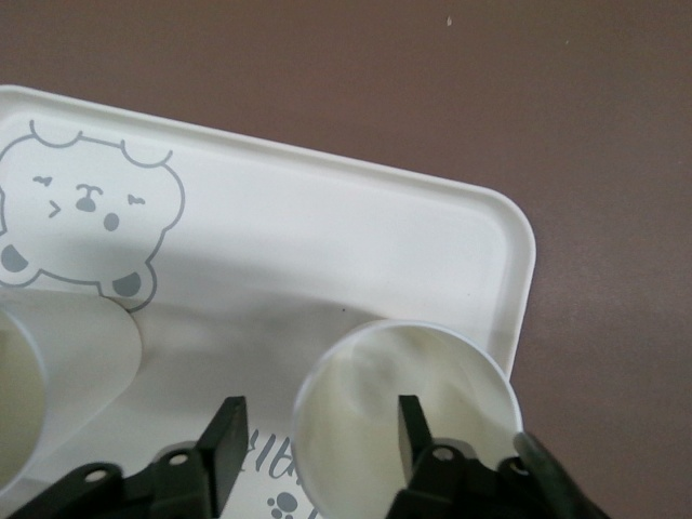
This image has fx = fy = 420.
[INFO] fingertip-to-tray at <325, 227> distance (centimetres): 9.8
